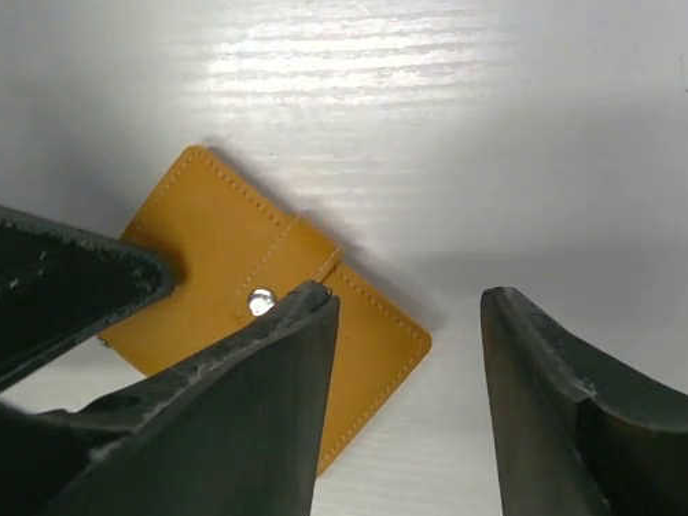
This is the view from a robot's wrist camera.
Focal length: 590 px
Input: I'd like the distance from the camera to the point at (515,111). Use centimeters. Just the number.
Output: 18.3
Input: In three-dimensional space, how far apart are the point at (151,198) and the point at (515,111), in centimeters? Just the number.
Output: 12.4
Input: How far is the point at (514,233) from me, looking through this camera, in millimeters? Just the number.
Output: 192
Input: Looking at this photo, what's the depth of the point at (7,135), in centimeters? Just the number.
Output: 22.4
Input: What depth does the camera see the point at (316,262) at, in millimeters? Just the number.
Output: 199
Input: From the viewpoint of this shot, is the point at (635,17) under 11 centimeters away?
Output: No
